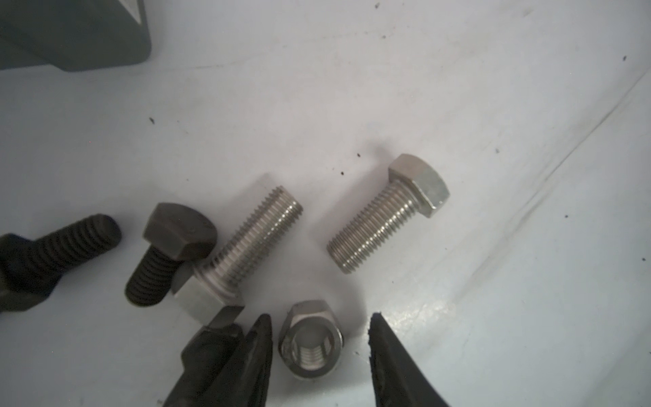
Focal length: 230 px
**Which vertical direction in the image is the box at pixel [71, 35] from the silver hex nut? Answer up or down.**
up

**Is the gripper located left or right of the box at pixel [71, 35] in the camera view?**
right

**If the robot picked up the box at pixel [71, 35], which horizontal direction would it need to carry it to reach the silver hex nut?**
right

